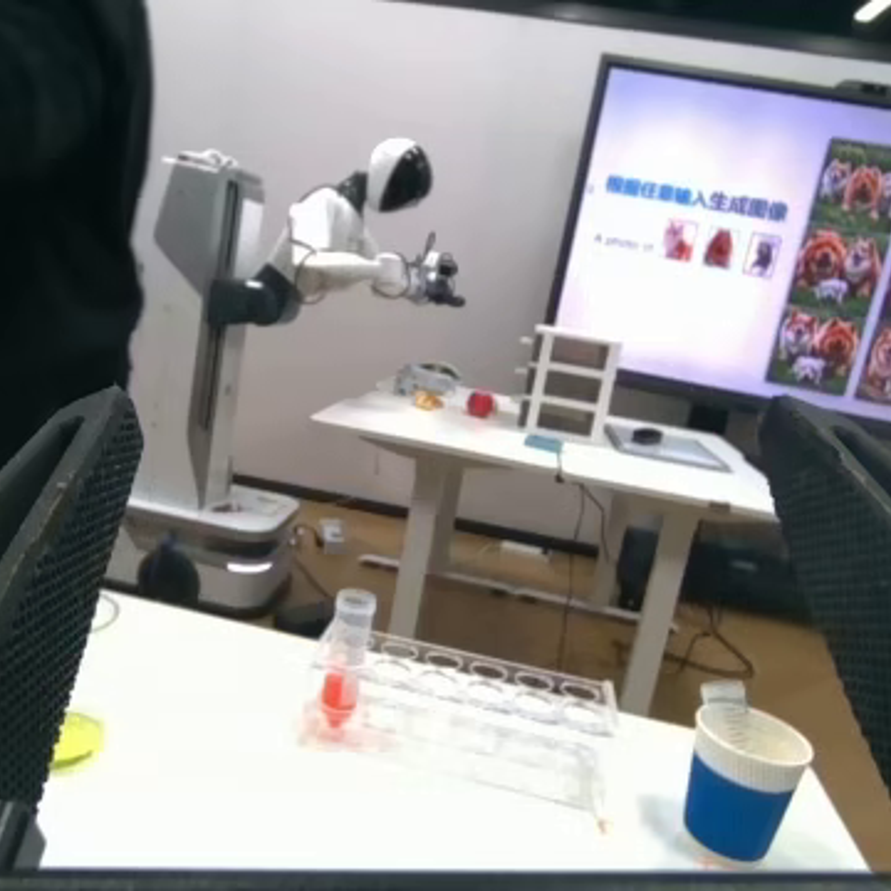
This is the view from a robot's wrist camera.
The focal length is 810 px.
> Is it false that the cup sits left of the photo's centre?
yes
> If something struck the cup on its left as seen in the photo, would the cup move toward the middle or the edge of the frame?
the edge
